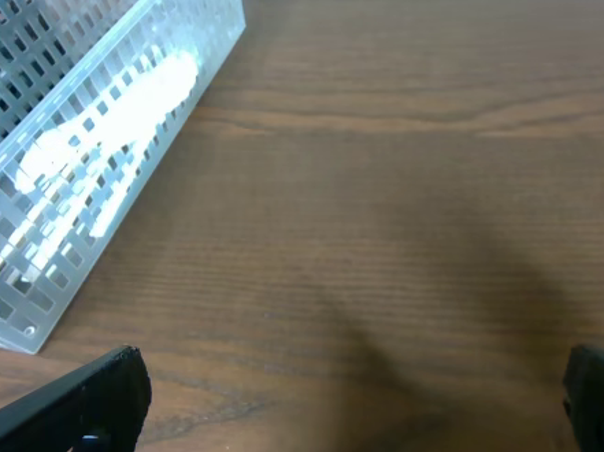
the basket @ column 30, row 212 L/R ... left
